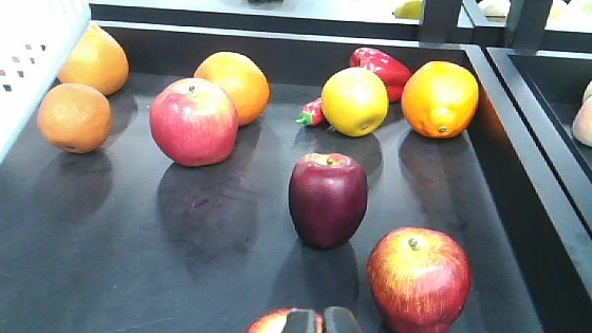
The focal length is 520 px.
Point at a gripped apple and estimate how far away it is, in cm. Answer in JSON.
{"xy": [418, 265], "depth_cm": 36.9}
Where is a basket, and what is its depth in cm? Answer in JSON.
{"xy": [33, 20], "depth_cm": 41.2}
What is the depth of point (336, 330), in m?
0.104
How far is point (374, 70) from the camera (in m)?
0.733
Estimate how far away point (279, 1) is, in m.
1.172
